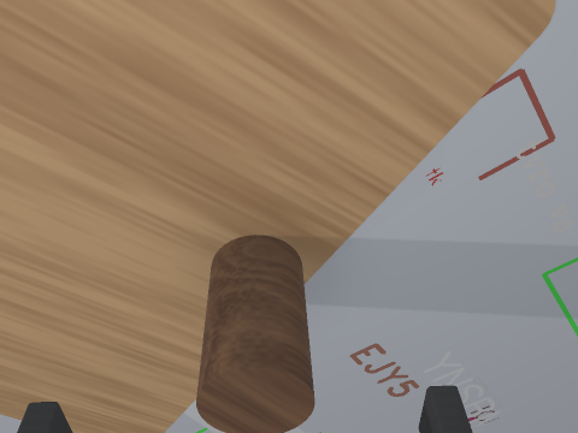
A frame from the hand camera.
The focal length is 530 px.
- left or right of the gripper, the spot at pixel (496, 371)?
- Right.
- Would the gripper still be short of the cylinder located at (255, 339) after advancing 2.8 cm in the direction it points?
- yes
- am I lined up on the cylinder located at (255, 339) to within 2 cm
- no
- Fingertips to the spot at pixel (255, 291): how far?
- roughly 76 mm
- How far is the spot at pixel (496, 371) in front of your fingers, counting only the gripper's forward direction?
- About 104 mm, forward only.
